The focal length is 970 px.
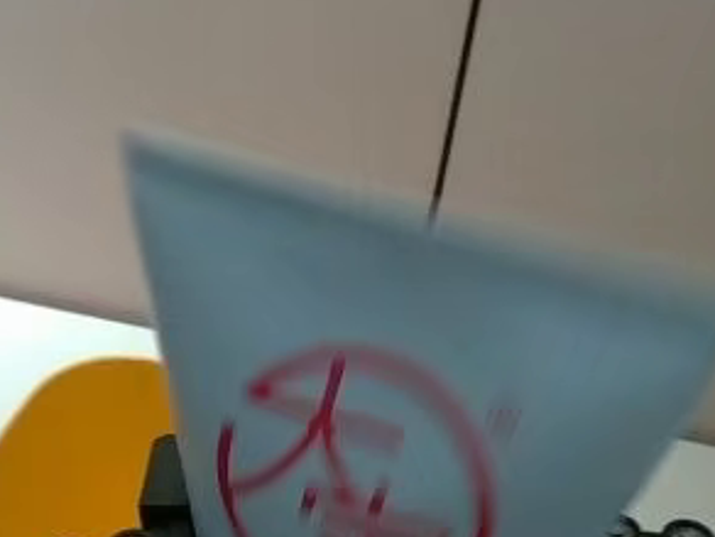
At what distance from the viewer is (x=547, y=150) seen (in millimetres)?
460

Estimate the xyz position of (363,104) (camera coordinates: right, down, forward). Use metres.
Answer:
(0.003, -0.077, 0.468)

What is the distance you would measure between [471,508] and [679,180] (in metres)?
0.347

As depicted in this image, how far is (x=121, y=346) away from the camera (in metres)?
0.555

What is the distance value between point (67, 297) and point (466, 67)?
27.8 cm

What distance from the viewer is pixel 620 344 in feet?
0.395

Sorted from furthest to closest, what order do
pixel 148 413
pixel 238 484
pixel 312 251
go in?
pixel 148 413
pixel 238 484
pixel 312 251

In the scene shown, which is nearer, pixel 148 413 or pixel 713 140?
pixel 148 413

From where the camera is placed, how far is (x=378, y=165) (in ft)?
1.586

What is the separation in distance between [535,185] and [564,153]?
2.1 cm

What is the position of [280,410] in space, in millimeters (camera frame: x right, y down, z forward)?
(-11, 20, 136)

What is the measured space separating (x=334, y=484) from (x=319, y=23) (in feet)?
1.126

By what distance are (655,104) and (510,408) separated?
338mm

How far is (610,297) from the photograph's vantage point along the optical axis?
11.7cm

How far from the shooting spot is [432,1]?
0.434 m

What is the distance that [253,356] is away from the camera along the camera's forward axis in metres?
0.133

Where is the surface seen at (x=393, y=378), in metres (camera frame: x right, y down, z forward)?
(0.005, 0.015, 0.128)

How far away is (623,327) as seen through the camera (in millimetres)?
119

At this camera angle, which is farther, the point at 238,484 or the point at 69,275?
the point at 69,275

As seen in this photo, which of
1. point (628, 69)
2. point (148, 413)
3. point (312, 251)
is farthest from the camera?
point (628, 69)

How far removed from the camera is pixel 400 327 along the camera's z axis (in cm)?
12.4

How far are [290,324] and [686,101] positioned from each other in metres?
0.347

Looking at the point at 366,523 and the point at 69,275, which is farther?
the point at 69,275
